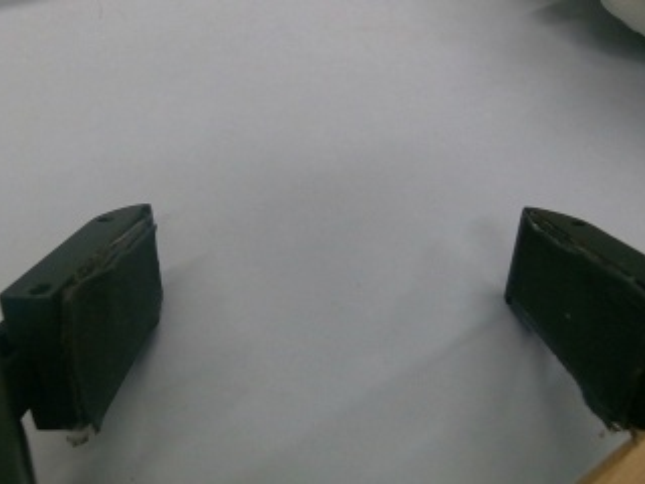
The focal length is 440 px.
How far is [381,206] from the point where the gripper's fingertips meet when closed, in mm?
21

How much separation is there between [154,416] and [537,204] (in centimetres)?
11.1

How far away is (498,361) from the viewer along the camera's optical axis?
98 millimetres

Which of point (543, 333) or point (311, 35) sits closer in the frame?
point (543, 333)

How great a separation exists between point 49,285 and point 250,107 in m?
0.096

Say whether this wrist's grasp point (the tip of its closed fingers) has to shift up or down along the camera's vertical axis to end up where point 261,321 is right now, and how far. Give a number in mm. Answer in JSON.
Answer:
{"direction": "down", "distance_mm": 23}

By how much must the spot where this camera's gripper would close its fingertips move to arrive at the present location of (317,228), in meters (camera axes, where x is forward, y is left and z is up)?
(0.008, 0.002, -0.001)

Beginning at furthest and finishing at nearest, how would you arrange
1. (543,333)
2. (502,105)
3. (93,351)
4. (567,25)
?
1. (567,25)
2. (502,105)
3. (543,333)
4. (93,351)

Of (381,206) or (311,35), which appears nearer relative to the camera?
(381,206)

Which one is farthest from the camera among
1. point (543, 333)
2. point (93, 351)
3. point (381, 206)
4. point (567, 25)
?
point (567, 25)

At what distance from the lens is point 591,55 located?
6.52 inches

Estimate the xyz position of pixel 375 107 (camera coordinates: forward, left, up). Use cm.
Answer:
(14.3, -1.7, 4.4)

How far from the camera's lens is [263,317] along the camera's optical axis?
101mm

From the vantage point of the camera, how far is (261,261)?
0.358 ft

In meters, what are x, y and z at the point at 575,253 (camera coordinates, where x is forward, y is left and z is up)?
(0.076, -0.043, -0.002)

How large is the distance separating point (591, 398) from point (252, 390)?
62mm

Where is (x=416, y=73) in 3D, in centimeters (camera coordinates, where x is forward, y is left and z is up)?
(15.5, -3.3, 5.9)

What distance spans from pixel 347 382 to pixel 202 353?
32 millimetres

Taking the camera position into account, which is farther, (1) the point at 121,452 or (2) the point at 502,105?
(2) the point at 502,105

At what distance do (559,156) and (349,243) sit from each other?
0.074 metres

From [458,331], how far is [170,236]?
7.5 centimetres

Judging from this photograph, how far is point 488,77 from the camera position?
15.5 centimetres

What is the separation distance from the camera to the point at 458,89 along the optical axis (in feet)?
0.494

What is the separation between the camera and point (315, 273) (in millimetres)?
108

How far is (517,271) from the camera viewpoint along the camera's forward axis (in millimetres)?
93

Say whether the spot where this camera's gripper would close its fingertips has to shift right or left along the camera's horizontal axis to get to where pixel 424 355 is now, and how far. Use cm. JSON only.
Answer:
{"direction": "right", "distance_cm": 2.2}

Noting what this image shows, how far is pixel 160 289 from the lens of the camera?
0.100 meters
